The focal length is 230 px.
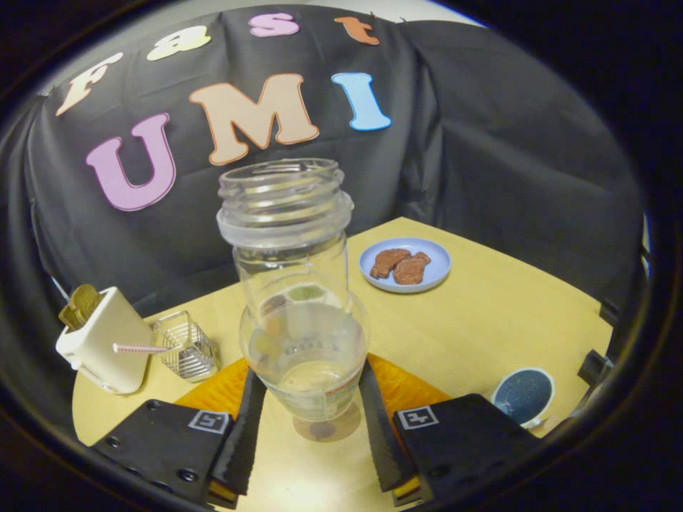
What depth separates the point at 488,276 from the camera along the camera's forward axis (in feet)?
1.449

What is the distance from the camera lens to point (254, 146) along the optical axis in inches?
21.27

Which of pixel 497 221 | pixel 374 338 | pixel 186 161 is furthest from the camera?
pixel 497 221

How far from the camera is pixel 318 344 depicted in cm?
9.1

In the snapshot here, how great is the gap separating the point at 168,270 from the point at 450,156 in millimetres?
1187

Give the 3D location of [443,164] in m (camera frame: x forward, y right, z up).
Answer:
(0.922, 0.476, 0.478)

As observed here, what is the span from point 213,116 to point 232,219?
0.634 m

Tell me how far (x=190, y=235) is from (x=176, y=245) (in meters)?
0.055

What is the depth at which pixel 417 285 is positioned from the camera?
0.407m

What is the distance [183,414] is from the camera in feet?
0.176

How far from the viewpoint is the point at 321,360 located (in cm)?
9.2

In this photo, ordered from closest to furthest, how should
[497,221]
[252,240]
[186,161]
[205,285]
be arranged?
1. [252,240]
2. [186,161]
3. [205,285]
4. [497,221]

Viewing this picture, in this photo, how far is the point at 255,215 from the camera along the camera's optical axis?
0.210ft

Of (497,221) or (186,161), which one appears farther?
(497,221)

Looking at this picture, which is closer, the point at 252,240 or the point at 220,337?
the point at 252,240

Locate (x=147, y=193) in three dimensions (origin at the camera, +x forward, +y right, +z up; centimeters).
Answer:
(42.8, -49.2, 19.5)

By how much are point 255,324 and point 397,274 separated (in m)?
0.402

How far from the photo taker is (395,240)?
575 mm

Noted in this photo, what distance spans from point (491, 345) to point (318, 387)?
0.330 m

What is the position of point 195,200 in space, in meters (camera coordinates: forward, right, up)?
(0.511, -0.378, 0.175)

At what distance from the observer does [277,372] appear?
0.293 feet

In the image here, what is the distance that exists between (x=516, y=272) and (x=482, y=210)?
54.9 centimetres

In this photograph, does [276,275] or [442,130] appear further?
[442,130]
